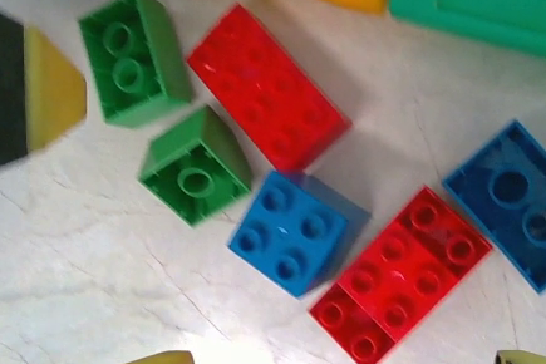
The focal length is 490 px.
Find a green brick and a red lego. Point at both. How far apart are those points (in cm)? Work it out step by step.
Green brick: pixel (131, 38), depth ≈ 20.1 cm
Red lego: pixel (279, 107), depth ≈ 18.5 cm
Gap across the image ≈ 7.0 cm
Depth gap = 20.1 − 18.5 = 1.6 cm
Straight-line distance = √(gap across the image² + depth gap²) = √(7.0² + 1.6²) = 7.2 cm
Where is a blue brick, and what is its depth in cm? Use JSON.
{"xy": [524, 201], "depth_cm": 15.8}
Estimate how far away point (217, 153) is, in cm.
18.6
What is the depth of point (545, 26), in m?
0.14
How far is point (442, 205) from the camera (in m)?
0.17
